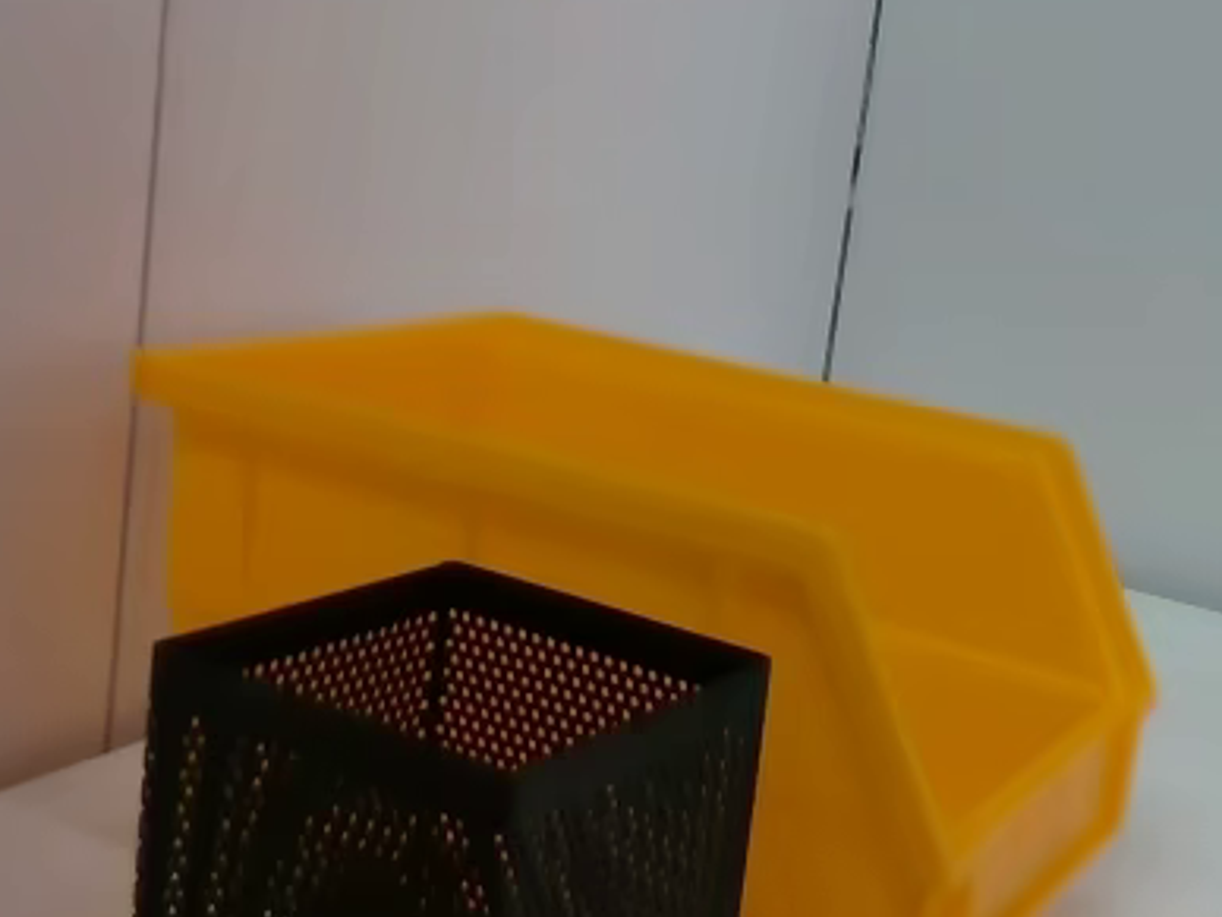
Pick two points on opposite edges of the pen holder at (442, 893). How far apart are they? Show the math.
Physical size ~ 9.5 cm
Opposite edges: (140, 834), (748, 850)
Size in the image = sqrt((748 - 140)**2 + (850 - 834)**2) = 608 px
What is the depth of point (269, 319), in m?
0.547
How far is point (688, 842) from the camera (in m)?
0.308
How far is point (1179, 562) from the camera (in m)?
0.816
